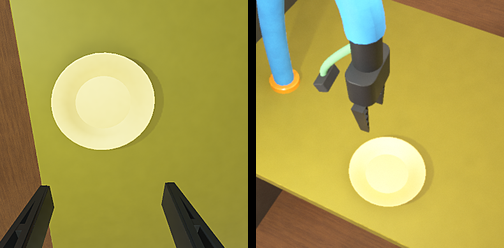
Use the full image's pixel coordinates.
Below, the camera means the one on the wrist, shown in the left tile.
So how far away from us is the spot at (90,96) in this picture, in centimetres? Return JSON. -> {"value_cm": 33.4}
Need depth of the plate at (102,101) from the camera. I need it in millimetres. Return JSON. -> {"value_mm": 343}
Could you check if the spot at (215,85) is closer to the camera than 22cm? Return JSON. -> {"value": false}
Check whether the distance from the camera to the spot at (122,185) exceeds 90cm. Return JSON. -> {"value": false}
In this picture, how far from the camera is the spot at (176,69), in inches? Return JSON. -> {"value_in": 13.5}
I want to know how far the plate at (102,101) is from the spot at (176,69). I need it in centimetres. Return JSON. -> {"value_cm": 15.6}
